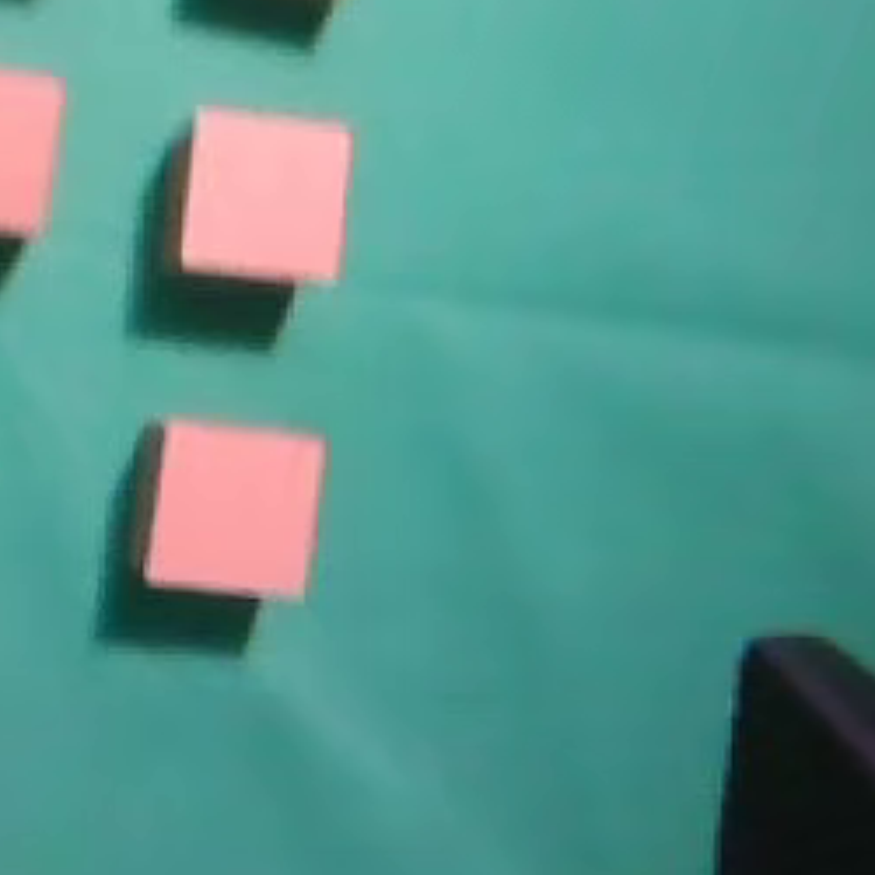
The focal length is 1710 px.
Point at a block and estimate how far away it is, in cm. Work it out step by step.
Position in the image: (232, 491)
Edge pixels: (150, 501), (317, 519)
Apparent size = sqrt((317 - 150)**2 + (519 - 501)**2) = 168 px
True size ~ 3.0 cm
Depth = focal length * true size / apparent size = 1710 * 3.0 / 168 = 30.5 cm
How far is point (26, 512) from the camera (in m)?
0.321
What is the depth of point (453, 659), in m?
0.333
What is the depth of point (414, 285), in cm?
33.6
